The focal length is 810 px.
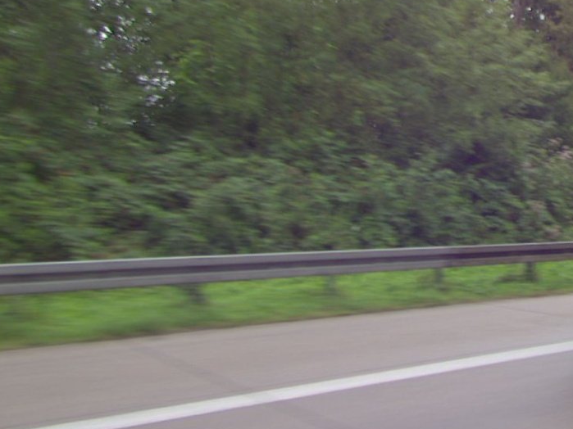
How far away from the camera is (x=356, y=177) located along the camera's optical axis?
18.2 metres

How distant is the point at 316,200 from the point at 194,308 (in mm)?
6388

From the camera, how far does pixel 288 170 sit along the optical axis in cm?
1832

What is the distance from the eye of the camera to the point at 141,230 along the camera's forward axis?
532 inches

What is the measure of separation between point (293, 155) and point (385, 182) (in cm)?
217

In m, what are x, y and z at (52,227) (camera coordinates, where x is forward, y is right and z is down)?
(12.59, -3.33, 0.17)

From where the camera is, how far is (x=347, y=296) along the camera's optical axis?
11.1 metres

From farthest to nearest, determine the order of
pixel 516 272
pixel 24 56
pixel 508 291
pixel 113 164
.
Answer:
1. pixel 24 56
2. pixel 113 164
3. pixel 516 272
4. pixel 508 291

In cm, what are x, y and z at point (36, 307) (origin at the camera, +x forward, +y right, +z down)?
(1015, -286, 104)

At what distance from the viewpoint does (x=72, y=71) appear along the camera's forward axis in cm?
1806

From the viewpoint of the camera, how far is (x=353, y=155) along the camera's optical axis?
19408mm

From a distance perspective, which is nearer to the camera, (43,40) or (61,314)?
(61,314)

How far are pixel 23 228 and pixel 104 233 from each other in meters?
1.34

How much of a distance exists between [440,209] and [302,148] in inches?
141

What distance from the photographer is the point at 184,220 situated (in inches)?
559

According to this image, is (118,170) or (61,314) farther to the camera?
(118,170)

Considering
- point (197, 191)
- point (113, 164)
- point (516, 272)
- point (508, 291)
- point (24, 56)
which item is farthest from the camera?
point (24, 56)

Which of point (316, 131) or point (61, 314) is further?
point (316, 131)

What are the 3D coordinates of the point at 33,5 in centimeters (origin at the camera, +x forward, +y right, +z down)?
(1649, -473, -386)

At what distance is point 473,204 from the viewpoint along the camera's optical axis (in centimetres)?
1836

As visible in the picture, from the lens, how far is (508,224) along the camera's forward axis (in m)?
17.5

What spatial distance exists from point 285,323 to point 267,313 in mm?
469

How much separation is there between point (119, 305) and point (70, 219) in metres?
3.22
